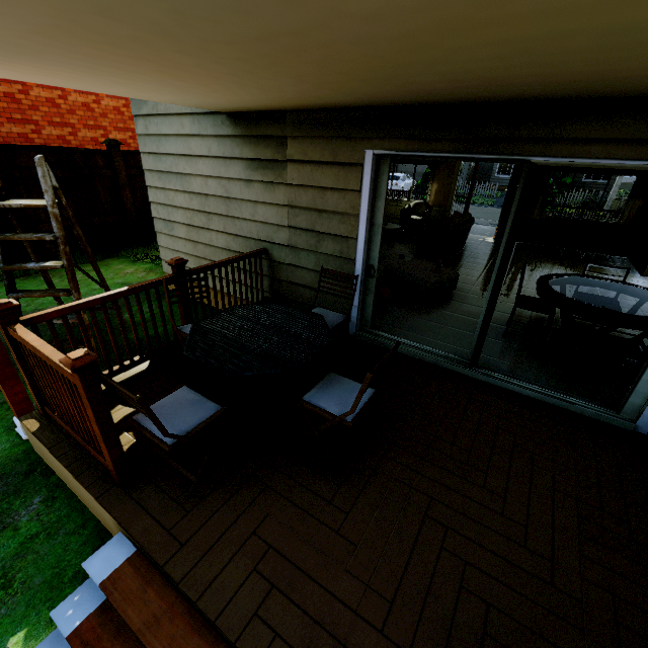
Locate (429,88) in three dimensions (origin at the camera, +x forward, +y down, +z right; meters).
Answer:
(2.13, -1.55, 0.70)

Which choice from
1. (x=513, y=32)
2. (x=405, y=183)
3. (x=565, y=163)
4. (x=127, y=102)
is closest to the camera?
(x=513, y=32)

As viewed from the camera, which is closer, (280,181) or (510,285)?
(280,181)

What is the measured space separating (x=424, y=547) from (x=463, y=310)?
3.81 metres

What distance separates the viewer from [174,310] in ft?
18.1

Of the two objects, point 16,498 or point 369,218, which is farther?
point 369,218

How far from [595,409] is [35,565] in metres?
4.56

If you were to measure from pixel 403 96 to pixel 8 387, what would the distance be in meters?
4.07

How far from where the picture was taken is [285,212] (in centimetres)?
410

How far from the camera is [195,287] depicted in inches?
131

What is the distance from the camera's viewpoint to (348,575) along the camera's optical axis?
181 centimetres

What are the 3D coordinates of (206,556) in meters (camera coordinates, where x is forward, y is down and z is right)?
(1.87, 1.34, -0.68)

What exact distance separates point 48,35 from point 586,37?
2.17 meters

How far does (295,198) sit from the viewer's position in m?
3.94

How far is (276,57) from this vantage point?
1577 millimetres

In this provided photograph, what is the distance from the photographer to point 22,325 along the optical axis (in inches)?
96.6

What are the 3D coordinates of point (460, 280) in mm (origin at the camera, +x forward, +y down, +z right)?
(6285, -835, 2642)

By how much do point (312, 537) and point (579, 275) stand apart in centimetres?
455

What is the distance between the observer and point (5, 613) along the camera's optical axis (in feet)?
6.24

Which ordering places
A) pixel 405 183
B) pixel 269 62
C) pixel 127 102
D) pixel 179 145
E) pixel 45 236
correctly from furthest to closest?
pixel 405 183
pixel 127 102
pixel 179 145
pixel 45 236
pixel 269 62

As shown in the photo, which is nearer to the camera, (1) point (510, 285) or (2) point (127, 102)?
(1) point (510, 285)

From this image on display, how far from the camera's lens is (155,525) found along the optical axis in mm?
2008

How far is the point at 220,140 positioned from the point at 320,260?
82.0 inches
